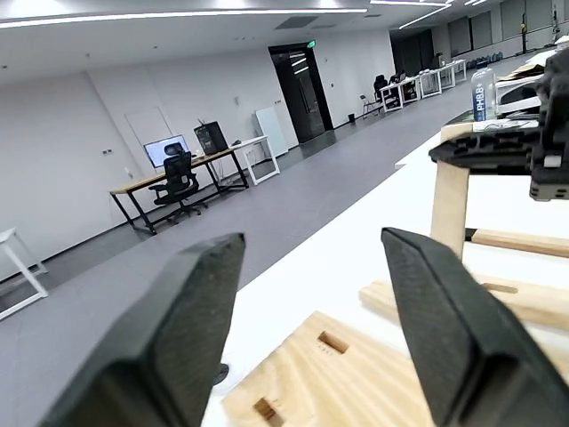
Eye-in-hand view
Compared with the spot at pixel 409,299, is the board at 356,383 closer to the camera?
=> no
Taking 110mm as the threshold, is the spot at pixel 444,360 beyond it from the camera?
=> no
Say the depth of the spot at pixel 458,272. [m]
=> The distance between the lens and the spot at pixel 458,272 is 0.07m.
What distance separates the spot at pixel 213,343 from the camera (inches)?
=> Along the camera's viewing axis, the spot at pixel 213,343 is 3in out.
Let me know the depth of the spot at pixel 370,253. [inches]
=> The distance between the lens and the spot at pixel 370,253 is 18in.
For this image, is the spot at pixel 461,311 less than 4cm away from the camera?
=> no
